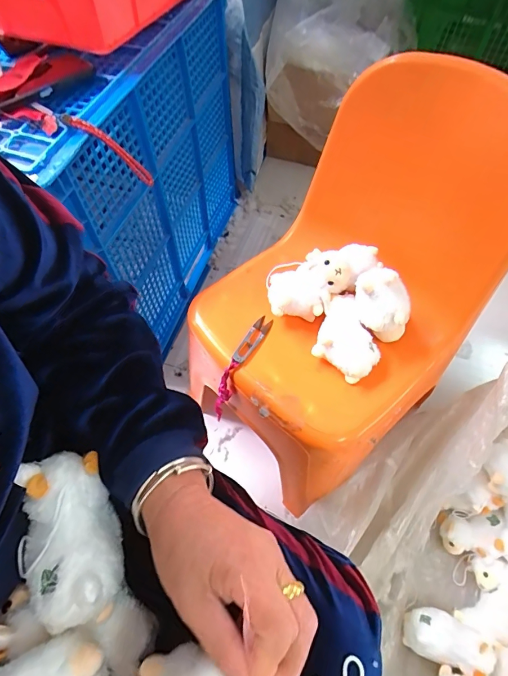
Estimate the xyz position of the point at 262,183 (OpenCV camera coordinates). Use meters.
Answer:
(0.028, -0.528, 1.327)

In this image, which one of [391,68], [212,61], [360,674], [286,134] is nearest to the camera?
[360,674]

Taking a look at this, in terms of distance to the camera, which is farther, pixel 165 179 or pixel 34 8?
pixel 165 179

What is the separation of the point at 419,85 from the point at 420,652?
78.9cm

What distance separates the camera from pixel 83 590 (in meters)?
0.258

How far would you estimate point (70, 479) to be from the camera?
295 millimetres

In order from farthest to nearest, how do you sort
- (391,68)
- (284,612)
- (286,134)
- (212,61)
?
(286,134), (212,61), (391,68), (284,612)

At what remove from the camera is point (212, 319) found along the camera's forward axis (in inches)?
22.53

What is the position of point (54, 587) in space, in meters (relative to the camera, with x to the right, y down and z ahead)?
(-0.135, 0.169, 0.264)

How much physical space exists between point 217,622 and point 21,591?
0.555ft

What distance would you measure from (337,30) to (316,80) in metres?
0.115

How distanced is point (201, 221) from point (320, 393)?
0.592 metres

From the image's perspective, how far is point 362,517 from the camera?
23.24 inches

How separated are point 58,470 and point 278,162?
3.950ft

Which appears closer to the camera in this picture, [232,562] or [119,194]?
[232,562]

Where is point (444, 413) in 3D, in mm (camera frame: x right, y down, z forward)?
(347, 138, 708)

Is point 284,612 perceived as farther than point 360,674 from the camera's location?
No

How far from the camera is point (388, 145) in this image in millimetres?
583

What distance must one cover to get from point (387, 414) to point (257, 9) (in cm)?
94.3

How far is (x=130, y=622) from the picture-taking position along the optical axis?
0.305m

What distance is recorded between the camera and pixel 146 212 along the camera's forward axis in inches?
26.83

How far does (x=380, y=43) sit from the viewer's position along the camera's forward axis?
2.883 feet

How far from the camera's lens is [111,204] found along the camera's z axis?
1.923 feet
